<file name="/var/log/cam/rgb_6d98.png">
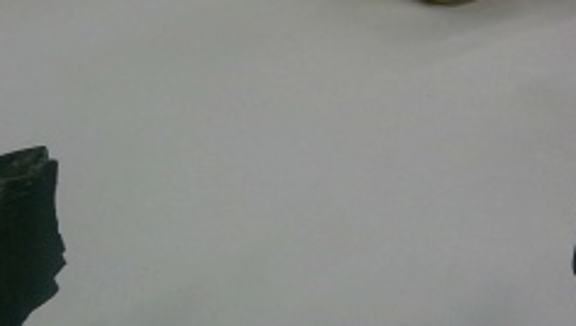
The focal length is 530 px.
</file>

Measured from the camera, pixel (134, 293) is 17.7 cm away.
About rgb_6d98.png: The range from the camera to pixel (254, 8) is 33.6 cm.
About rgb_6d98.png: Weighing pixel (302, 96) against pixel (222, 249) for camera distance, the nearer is pixel (222, 249).
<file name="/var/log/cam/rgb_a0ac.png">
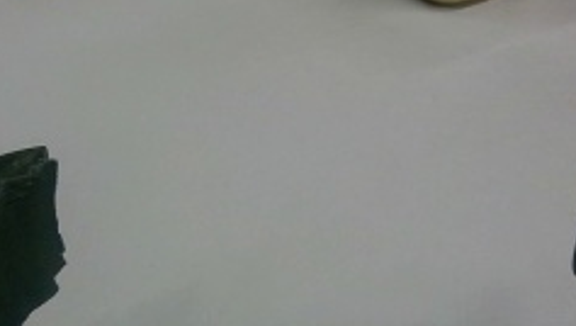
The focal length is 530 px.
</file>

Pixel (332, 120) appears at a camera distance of 24.6 cm.
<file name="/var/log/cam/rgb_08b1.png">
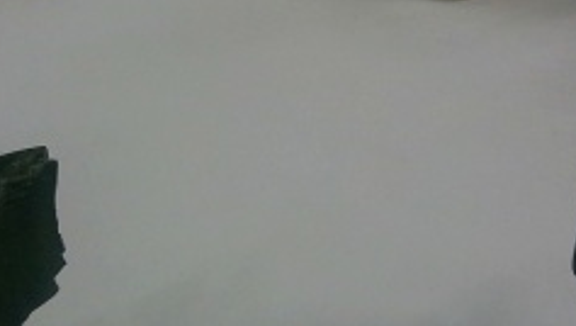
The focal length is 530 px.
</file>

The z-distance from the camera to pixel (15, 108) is 25.2 cm.
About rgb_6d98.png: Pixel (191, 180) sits 21.6 cm from the camera.
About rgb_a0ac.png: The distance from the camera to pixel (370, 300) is 17.4 cm.
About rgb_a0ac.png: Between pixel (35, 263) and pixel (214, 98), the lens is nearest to pixel (35, 263).
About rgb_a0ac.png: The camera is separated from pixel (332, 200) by 20.8 cm.
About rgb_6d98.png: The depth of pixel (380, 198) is 20.7 cm.
